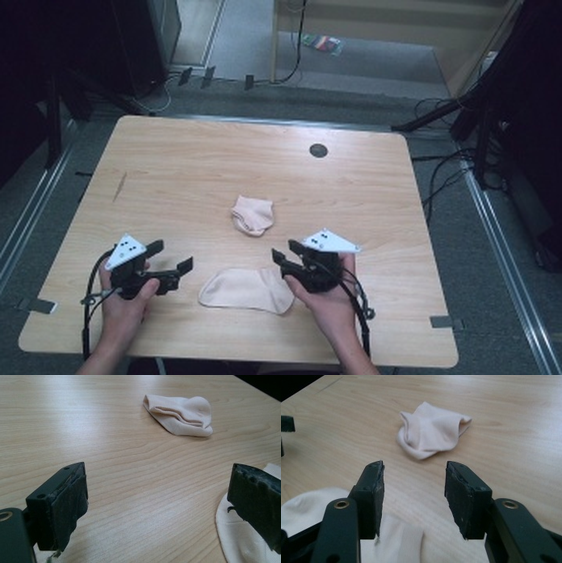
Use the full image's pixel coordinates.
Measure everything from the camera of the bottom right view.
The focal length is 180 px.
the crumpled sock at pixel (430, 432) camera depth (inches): 8.8
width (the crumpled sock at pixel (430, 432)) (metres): 0.075
